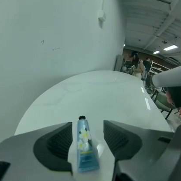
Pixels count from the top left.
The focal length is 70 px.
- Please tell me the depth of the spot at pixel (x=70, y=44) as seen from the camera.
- ~34.8 centimetres
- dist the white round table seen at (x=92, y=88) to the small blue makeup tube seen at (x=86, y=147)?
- ~26.5 centimetres
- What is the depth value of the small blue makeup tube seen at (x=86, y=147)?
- ~10.0 centimetres
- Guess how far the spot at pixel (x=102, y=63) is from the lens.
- ~85.6 centimetres
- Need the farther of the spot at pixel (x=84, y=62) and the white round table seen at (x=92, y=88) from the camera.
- the spot at pixel (x=84, y=62)
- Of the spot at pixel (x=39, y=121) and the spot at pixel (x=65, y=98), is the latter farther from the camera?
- yes
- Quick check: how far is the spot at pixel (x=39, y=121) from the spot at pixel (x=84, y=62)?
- ~51.2 centimetres
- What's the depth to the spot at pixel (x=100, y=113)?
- ~19.8 centimetres
